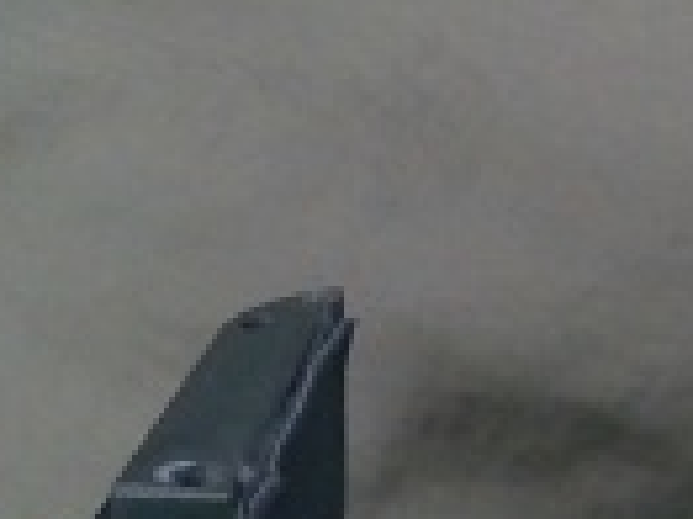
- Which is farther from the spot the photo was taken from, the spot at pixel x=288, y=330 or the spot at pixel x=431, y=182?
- the spot at pixel x=431, y=182
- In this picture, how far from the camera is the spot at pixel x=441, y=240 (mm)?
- 155 mm
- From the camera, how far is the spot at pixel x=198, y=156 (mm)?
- 173 mm
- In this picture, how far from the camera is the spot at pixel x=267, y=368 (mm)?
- 88 mm
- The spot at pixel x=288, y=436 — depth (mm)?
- 79 mm
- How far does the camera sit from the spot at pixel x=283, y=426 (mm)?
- 80 mm
